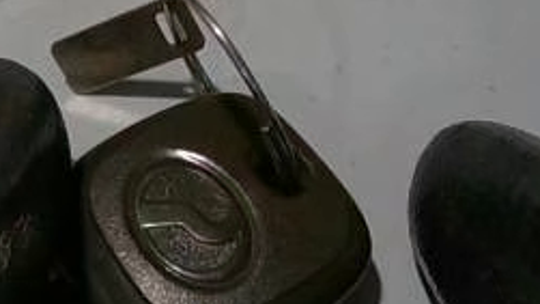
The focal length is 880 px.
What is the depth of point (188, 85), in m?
0.123
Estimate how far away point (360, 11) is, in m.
0.132
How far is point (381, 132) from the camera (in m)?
0.118
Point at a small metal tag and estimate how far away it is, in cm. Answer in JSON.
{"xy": [128, 44], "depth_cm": 12.3}
